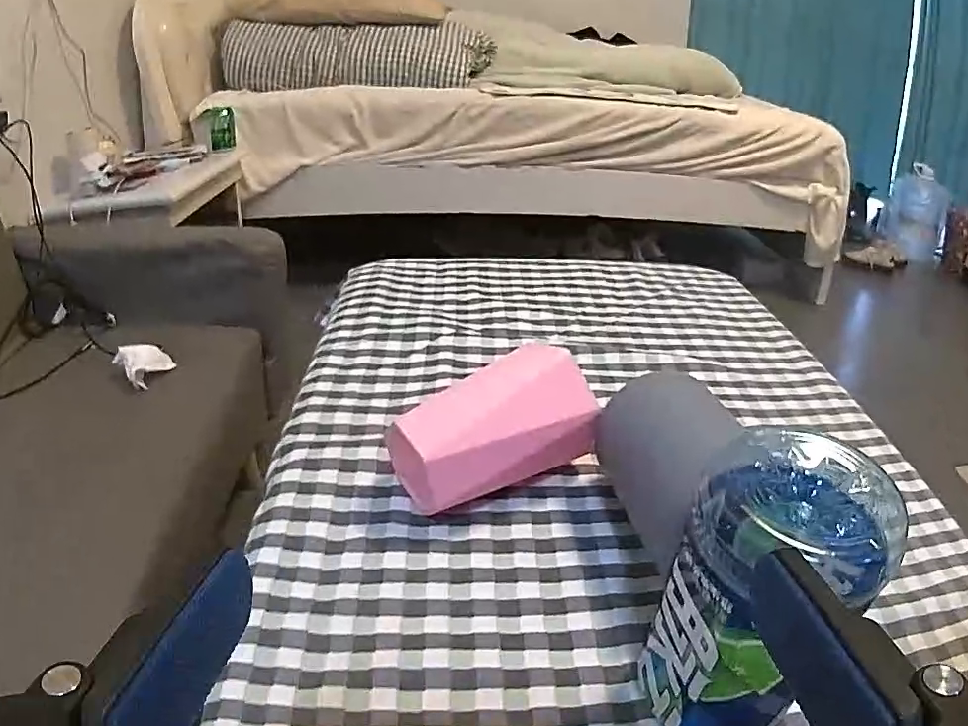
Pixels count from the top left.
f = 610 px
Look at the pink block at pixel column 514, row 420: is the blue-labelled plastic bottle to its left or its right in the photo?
right
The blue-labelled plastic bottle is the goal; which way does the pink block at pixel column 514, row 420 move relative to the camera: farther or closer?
closer
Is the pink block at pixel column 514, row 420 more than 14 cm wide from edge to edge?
no
